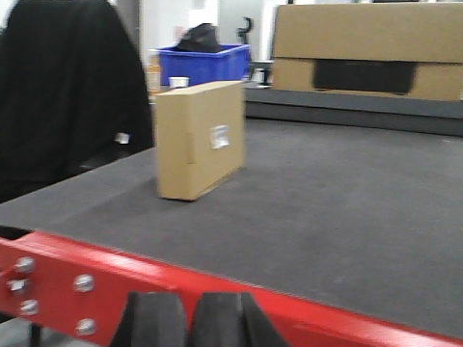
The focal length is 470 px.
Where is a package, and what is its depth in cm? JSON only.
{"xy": [200, 141], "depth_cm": 68.3}
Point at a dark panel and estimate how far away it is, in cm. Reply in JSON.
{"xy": [365, 76], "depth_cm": 124.6}
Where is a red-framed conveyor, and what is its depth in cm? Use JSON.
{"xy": [343, 223], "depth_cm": 61.5}
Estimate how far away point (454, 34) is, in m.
1.120
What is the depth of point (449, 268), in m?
0.500
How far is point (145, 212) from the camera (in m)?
0.642
